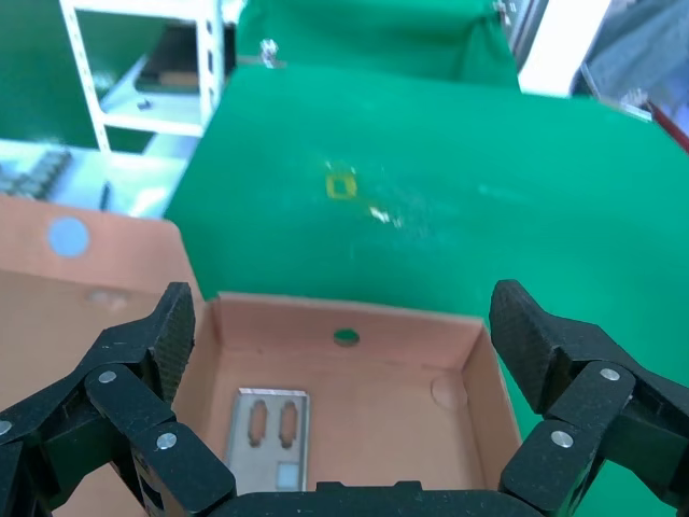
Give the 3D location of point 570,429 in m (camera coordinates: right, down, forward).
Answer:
(0.041, 0.031, 0.088)

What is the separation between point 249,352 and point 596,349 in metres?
0.241

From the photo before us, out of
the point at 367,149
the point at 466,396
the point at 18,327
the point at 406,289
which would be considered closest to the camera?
the point at 18,327

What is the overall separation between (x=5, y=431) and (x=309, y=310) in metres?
0.221

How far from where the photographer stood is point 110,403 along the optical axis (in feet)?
0.305

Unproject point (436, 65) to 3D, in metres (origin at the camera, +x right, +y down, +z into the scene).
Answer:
(0.225, -0.477, 1.179)

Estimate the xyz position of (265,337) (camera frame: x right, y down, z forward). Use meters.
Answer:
(-0.054, 0.054, 0.316)

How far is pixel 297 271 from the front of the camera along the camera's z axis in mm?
390

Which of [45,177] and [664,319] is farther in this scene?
[45,177]

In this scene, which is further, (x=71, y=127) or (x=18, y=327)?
(x=71, y=127)

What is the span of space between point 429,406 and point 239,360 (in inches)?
5.15

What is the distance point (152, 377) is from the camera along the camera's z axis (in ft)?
0.380

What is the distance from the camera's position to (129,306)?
271 millimetres

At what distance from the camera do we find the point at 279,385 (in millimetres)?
307

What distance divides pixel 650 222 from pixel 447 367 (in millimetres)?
328

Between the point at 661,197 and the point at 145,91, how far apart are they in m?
1.455

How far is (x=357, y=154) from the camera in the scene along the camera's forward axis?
0.535m

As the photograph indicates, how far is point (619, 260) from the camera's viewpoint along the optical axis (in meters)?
0.462

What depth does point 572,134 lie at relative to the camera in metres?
0.641

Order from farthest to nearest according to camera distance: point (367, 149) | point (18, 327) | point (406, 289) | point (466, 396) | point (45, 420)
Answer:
point (367, 149)
point (406, 289)
point (466, 396)
point (18, 327)
point (45, 420)

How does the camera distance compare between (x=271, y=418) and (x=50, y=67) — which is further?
(x=50, y=67)

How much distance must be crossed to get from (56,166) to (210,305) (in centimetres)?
48.4

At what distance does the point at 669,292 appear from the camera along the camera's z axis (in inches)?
17.28
